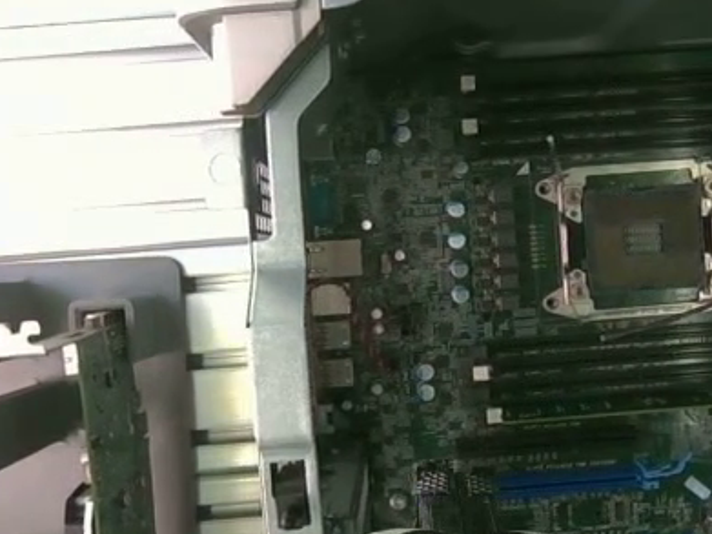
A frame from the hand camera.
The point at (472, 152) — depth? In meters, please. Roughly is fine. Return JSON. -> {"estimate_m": 0.34}
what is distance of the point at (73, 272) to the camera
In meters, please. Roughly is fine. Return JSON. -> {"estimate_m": 0.38}
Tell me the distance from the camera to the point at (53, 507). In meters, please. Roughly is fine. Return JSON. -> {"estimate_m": 0.38}
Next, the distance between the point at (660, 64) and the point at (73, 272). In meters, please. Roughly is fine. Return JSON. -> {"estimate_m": 0.31}
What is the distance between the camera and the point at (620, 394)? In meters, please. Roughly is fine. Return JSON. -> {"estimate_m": 0.34}
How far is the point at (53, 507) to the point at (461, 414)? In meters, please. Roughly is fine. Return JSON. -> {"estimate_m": 0.22}
